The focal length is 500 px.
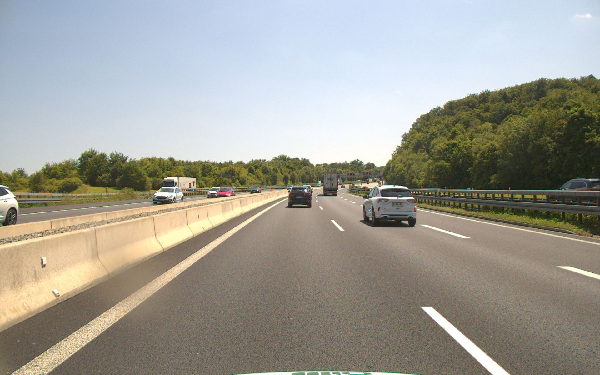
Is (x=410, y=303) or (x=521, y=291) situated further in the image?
(x=521, y=291)

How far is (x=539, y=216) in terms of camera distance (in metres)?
23.1

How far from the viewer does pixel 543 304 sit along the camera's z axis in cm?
687

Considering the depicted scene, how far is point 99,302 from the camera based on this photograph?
6.59 metres

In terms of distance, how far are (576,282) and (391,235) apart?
27.1 ft

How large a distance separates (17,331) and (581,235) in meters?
18.3

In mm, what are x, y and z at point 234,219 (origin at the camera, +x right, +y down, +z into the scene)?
(-3304, 1567, 23556)

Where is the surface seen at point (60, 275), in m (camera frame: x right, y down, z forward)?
(-3.33, 1.18, 6.86)

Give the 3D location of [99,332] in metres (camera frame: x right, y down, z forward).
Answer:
(-2.14, 1.46, 5.25)

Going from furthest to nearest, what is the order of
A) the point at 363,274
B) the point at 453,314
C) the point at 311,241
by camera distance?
1. the point at 311,241
2. the point at 363,274
3. the point at 453,314

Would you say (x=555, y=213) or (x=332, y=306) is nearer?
(x=332, y=306)

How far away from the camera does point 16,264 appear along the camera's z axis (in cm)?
587

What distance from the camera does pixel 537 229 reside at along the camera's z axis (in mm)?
19830

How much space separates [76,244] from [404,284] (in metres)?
5.10

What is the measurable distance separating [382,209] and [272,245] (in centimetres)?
750

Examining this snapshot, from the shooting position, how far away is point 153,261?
10311 mm

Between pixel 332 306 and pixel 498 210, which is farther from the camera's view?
pixel 498 210

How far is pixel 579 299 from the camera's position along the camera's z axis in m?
7.16

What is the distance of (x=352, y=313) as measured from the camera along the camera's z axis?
20.2 feet

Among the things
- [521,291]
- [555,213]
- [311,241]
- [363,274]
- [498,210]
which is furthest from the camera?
[498,210]

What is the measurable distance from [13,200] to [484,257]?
17.1 meters

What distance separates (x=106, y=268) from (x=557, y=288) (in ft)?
23.8

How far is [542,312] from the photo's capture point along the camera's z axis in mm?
6395
